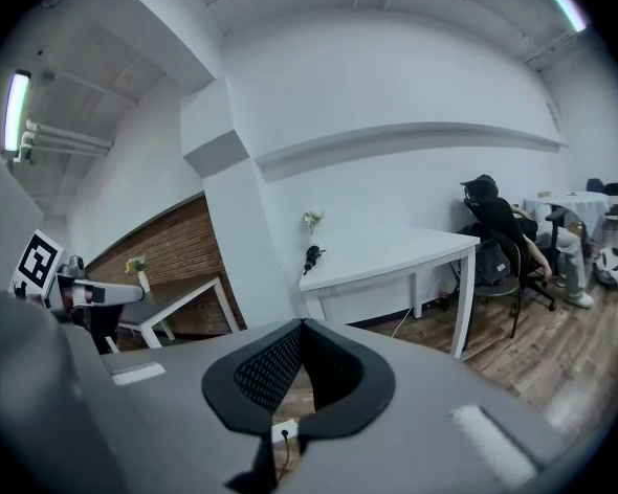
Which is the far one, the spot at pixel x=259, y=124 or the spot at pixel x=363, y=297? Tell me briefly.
Farther: the spot at pixel x=363, y=297
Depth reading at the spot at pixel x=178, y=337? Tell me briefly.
Its depth is about 150.0 centimeters.
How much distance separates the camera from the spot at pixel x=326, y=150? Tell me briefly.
102.4 centimeters from the camera.
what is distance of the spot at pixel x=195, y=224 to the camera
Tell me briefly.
About 121.1 centimeters.
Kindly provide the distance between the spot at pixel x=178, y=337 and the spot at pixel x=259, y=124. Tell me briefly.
I get 248.9 centimeters.
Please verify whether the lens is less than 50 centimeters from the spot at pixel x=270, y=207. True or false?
false
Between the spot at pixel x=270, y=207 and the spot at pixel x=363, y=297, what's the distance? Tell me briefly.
About 97.8 centimeters apart.
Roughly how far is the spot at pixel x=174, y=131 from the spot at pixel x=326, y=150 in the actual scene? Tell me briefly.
Estimated: 136.8 centimeters.
